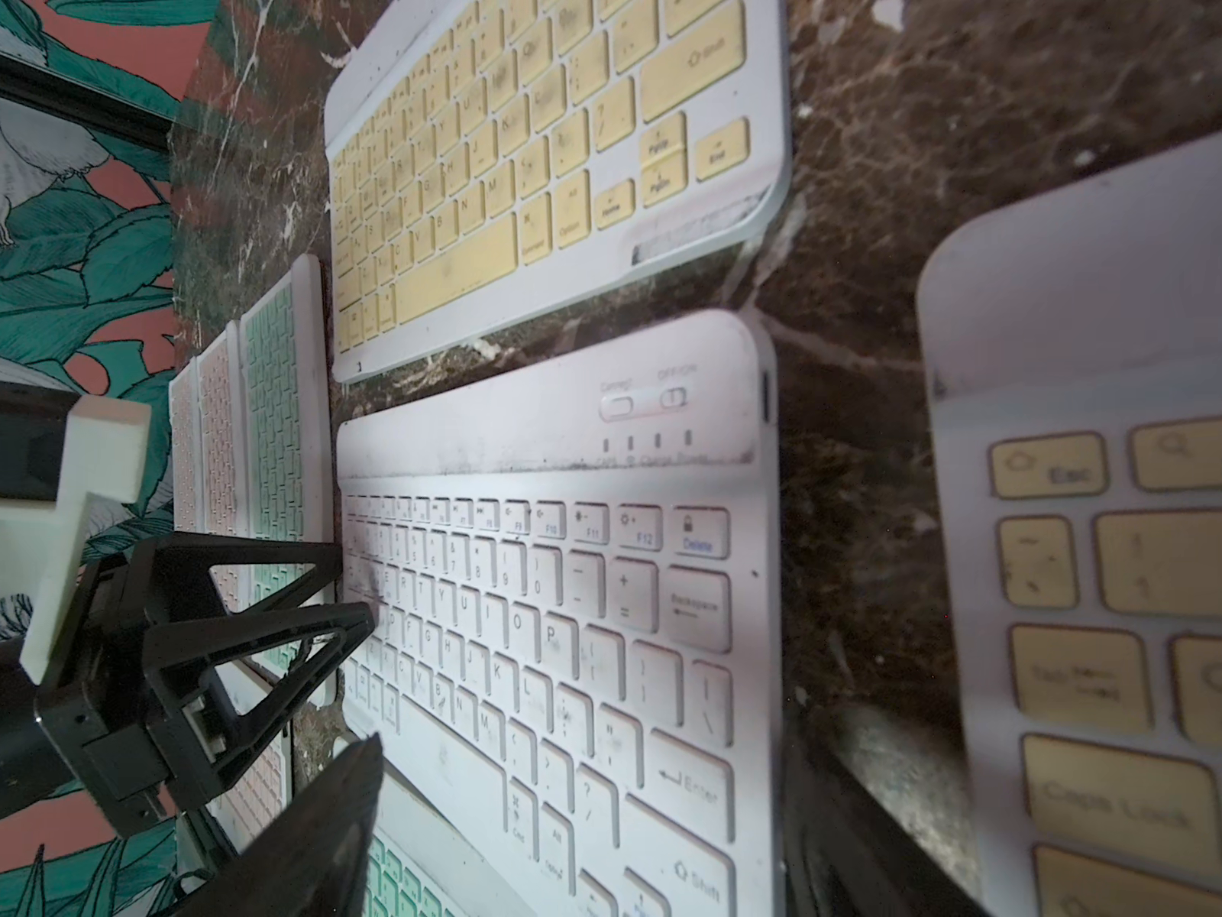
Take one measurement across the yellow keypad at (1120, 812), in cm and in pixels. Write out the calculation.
Actual size ≈ 1.6 cm
Opposite edges: (1114, 849), (1132, 751)
Size in pixels = sqrt((1132 - 1114)^2 + (849 - 751)^2) = 100 px
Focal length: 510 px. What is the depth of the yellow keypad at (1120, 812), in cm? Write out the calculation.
Depth = focal length * actual size / size in pixels = 510 * 1.6 / 100 = 8.2 cm
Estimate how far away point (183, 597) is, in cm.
23.7
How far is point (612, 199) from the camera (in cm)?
14.4
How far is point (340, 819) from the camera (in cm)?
7.8
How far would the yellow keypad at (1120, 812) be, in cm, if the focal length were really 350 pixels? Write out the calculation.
Depth = focal length * actual size / size in pixels = 350 * 1.6 / 100 = 5.6 cm
